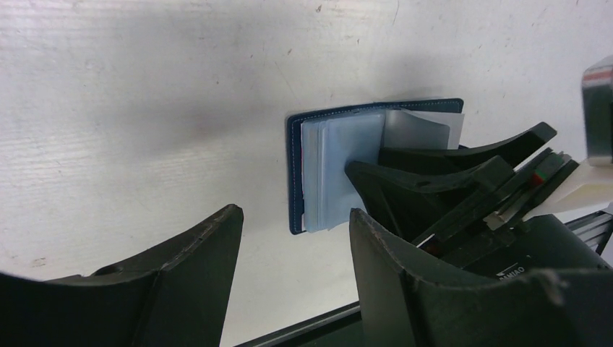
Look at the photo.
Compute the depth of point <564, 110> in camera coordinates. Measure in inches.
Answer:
15 inches
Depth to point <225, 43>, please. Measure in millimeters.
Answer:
191 millimeters
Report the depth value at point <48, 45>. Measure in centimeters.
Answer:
16 centimeters
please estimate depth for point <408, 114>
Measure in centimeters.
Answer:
26 centimeters
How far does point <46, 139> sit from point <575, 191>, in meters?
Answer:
0.27 meters
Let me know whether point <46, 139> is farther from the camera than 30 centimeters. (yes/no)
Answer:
no
